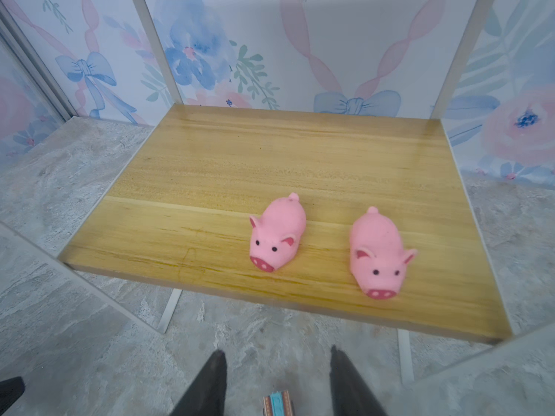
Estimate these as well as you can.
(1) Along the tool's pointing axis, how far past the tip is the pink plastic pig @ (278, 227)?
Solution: about 7.2 centimeters
